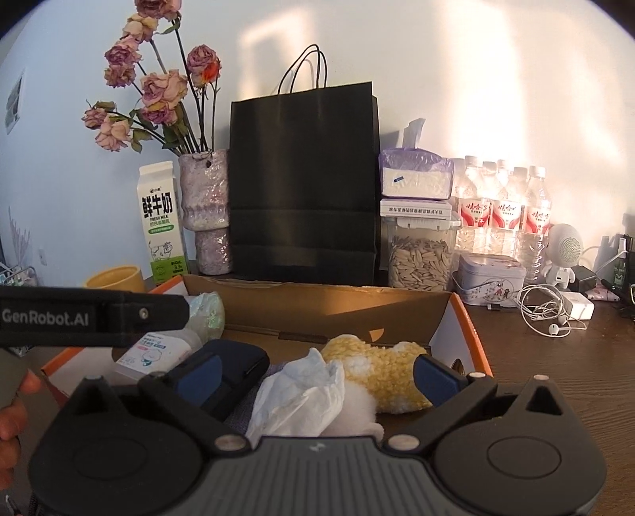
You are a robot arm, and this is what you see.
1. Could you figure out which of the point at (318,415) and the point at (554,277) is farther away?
the point at (554,277)
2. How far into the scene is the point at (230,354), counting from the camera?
243 millimetres
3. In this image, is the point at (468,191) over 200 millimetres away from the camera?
yes
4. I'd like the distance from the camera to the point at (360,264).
452 millimetres
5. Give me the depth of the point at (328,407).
152 millimetres
